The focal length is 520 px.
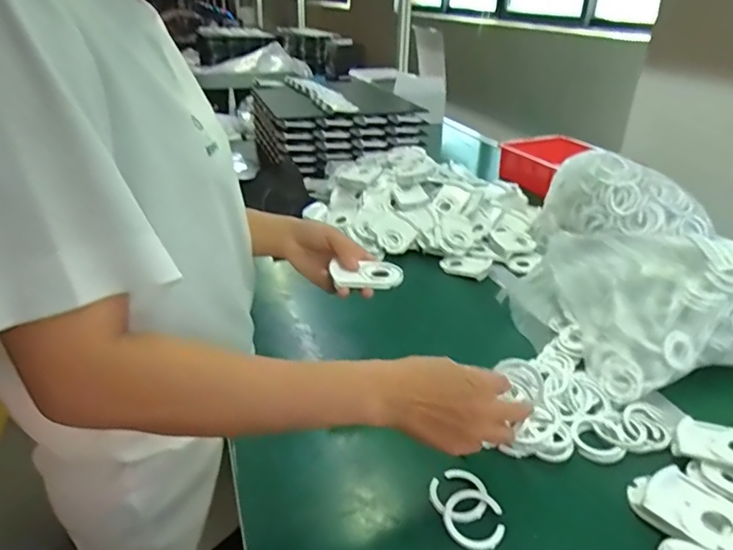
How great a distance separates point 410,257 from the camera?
3.106 feet

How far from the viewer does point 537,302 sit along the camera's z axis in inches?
29.93

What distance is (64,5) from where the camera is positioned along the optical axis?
0.33 meters

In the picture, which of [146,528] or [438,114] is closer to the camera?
[146,528]

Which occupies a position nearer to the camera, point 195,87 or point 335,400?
point 335,400

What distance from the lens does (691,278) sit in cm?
66.1

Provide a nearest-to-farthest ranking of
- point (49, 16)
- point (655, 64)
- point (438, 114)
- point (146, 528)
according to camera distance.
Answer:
point (49, 16) → point (146, 528) → point (655, 64) → point (438, 114)

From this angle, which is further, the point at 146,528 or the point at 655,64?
the point at 655,64

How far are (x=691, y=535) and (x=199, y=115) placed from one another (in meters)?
0.60

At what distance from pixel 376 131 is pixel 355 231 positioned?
47.2 centimetres

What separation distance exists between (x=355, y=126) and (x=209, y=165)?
879mm

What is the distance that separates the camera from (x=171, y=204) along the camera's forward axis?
17.55 inches

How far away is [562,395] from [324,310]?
45.7 cm

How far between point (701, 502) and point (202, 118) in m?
0.61

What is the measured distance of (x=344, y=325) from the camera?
3.060ft

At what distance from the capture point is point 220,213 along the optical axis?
0.50 m

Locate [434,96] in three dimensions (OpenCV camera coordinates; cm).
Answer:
(25.4, -66.3, 195.2)

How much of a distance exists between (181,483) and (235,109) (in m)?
1.61

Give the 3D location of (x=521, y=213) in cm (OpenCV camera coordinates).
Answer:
(30.2, -12.0, 102.4)

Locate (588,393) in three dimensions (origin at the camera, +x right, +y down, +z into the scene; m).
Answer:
(0.253, 0.136, 0.600)

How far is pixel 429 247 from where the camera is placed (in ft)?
3.08

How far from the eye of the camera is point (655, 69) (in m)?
1.50

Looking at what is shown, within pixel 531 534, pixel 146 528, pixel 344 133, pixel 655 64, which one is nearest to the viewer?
pixel 531 534
